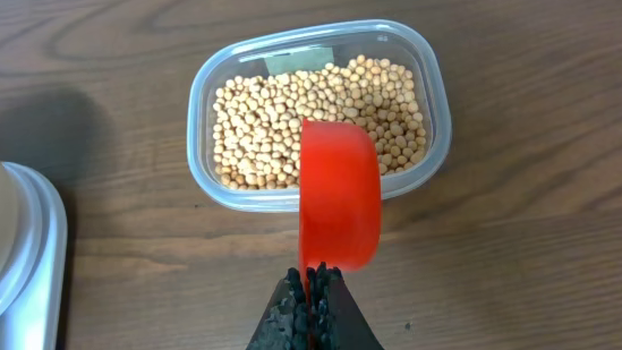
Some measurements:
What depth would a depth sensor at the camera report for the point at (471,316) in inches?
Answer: 9.6
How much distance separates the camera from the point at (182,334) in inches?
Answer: 10.4
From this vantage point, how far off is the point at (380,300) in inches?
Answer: 10.0
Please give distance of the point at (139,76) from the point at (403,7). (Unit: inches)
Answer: 9.9
